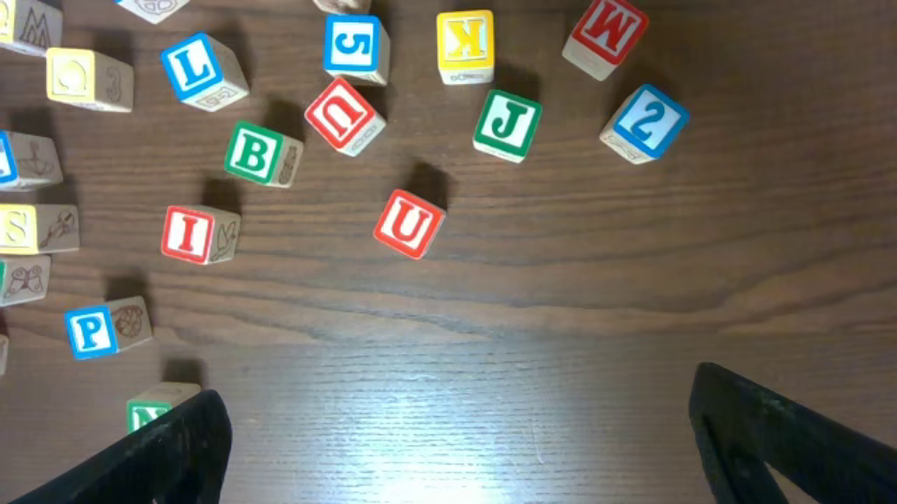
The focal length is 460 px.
Specify the displacement of the fingertips to the green cube at (509, 119), resolved along the gripper's left-right, up-down and forward-back axes.
right 3.4 centimeters / up 3.4 centimeters / forward 17.8 centimeters
Along the direction of approach, how far does the yellowish cube at (466, 28) lie ahead of the tips?
19.6 centimeters
lateral delta fingertips to the yellowish cube at (466, 28)
right 1.0 centimeters
In the gripper's frame, where vertically is the yellowish cube at (466, 28) compared with the gripper's line of pointing?
up 7.8 centimeters
